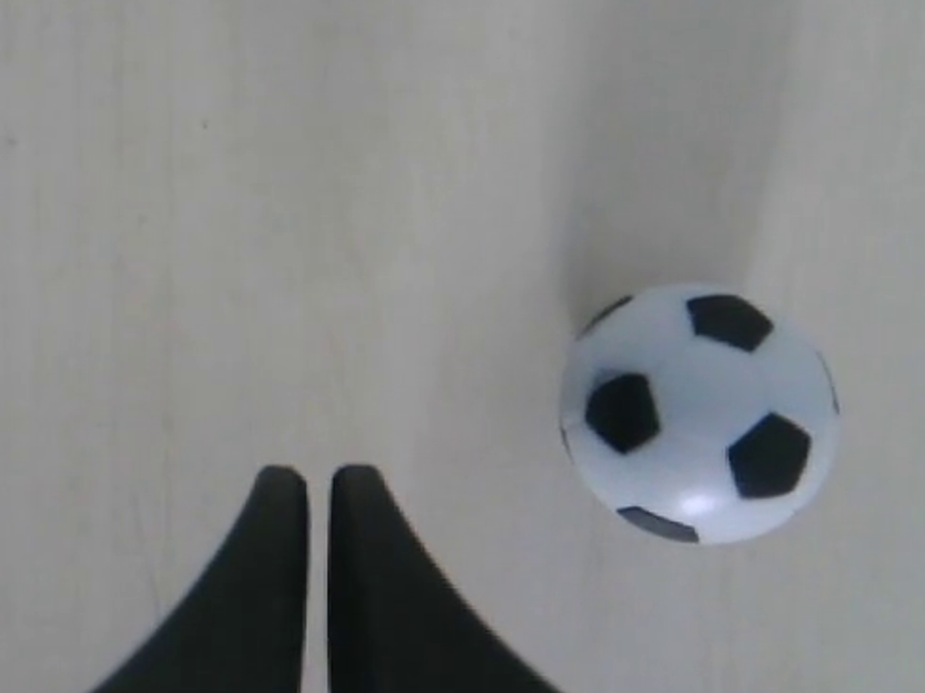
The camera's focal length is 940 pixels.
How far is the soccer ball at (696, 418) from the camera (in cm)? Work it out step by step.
Actual span ~ 3.1 cm
Opposite edges: (642, 528), (753, 306)
Span in pixels = sqrt((753 - 642)**2 + (528 - 306)**2) = 248 px
Depth = focal length * actual span / span in pixels = 940 * 3.1 / 248 = 11.8 cm
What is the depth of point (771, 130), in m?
0.14
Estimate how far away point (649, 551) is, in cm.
15.2
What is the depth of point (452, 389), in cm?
14.5
